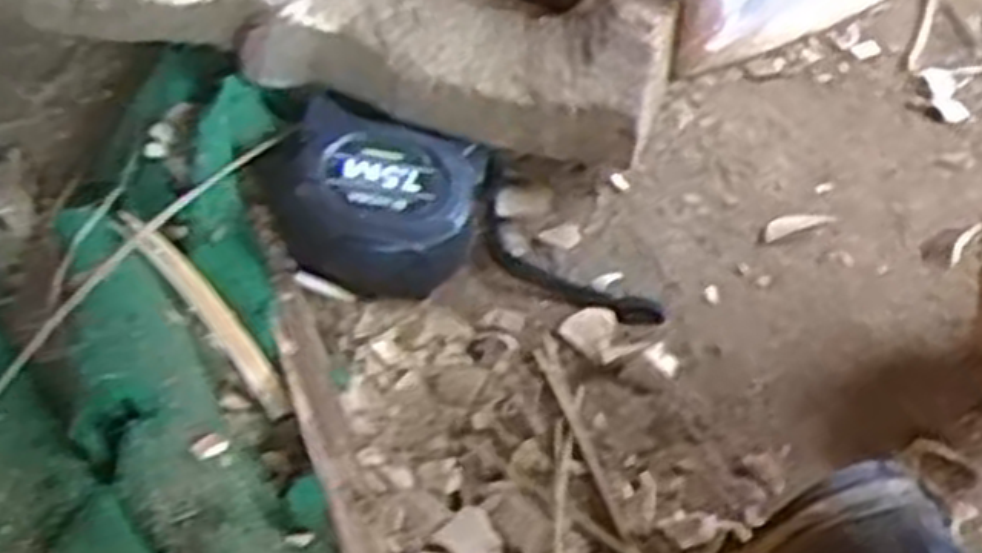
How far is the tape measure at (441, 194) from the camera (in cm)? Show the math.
Edge pixels: (254, 162), (664, 314)
Actual size: about 19.2 cm
Apparent size = sqrt((664 - 254)^2 + (314 - 162)^2) = 437 px
Focal length: about 1220 px
Distance from the camera = focal length * actual size / apparent size = 1220 * 19.2 / 437 = 53.6 cm
